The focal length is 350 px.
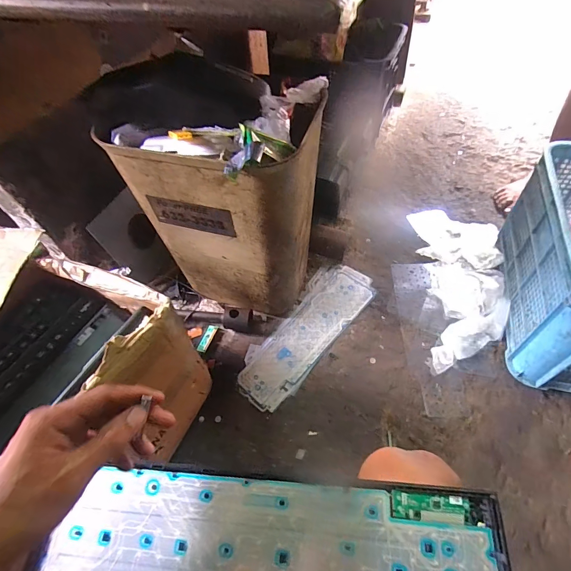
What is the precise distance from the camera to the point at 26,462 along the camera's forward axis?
23.1cm

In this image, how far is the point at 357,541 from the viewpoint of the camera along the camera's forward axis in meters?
0.30

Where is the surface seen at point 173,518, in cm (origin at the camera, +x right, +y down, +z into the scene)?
(-10.5, 22.0, 33.0)

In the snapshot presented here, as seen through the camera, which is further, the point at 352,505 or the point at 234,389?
the point at 234,389

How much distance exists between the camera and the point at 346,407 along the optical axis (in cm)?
81.4

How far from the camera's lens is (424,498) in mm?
310

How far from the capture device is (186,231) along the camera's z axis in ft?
2.43

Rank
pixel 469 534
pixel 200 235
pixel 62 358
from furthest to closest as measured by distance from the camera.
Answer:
pixel 200 235 > pixel 62 358 > pixel 469 534

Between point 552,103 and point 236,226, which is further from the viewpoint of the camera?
point 552,103

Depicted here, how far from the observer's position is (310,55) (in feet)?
3.71

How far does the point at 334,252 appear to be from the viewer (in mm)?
1042

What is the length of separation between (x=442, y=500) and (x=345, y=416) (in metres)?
0.51

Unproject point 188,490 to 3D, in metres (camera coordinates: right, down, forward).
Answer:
(-0.094, 0.199, 0.340)

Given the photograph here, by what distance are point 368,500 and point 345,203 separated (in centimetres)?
95.7

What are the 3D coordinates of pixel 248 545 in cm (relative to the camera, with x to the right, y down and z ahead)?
(-3.3, 23.2, 31.3)

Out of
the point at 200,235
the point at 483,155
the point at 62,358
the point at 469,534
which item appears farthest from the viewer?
the point at 483,155

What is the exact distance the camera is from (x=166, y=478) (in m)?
0.35

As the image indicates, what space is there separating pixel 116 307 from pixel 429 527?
606 mm

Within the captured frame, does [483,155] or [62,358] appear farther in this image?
[483,155]

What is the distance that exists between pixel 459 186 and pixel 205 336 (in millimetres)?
975

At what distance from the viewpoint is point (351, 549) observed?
0.983 feet

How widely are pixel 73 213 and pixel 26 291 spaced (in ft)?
0.77

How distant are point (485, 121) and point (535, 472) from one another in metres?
1.24
